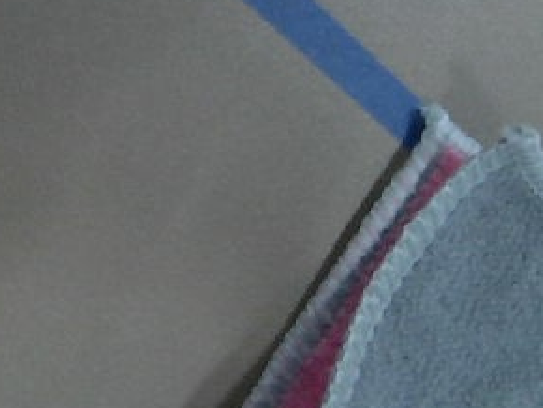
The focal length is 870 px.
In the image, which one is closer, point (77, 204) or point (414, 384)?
point (77, 204)

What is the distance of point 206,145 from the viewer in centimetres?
17.2

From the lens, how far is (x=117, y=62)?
0.161m

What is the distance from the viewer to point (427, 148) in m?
0.196

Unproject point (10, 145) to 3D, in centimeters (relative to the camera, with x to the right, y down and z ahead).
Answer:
(-4.7, -1.1, 15.3)

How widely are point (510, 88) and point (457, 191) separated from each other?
0.096ft

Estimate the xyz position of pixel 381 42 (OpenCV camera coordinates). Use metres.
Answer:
(0.024, -0.035, 0.189)

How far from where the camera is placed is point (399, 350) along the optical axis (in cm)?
19.9

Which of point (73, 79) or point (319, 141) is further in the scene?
point (319, 141)

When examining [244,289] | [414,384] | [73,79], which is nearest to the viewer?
[73,79]

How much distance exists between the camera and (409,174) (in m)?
0.195

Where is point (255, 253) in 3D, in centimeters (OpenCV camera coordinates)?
(-0.3, 1.0, 18.2)

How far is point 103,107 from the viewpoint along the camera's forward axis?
6.33 inches

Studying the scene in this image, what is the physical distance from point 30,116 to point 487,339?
0.385 ft

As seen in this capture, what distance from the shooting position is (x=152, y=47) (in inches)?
6.45

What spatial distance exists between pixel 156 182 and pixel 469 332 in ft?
0.275

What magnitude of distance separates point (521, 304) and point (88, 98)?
115mm

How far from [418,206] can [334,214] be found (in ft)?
0.066

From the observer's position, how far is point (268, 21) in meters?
0.175

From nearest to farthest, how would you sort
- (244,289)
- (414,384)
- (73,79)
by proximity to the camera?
1. (73,79)
2. (244,289)
3. (414,384)

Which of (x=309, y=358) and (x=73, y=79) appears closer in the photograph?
(x=73, y=79)

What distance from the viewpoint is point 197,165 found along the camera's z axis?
17.2 cm

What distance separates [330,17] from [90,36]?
52 millimetres
